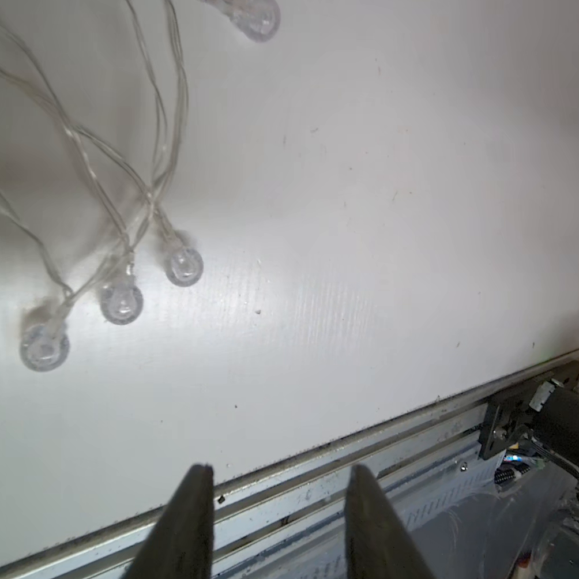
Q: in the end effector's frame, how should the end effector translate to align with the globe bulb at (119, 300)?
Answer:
2.7 inches to the left / 0.1 inches up
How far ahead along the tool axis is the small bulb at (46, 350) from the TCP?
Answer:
Approximately 2.4 inches
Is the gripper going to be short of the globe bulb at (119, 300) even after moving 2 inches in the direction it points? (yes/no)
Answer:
Yes
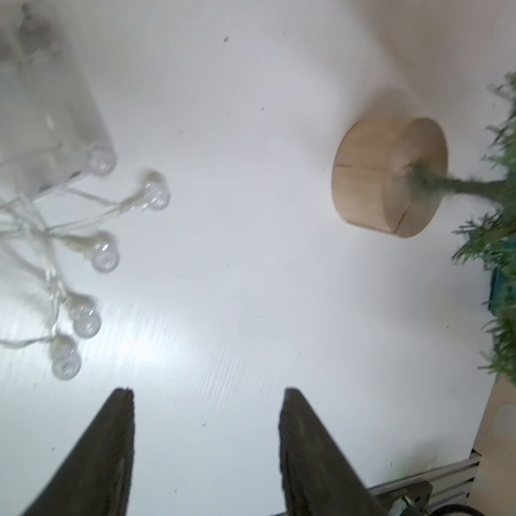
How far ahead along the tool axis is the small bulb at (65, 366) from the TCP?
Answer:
Approximately 3.4 inches
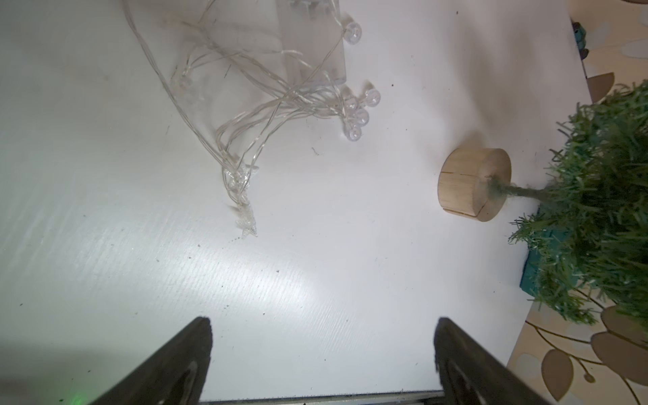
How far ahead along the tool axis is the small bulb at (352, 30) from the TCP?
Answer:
Approximately 8.1 inches
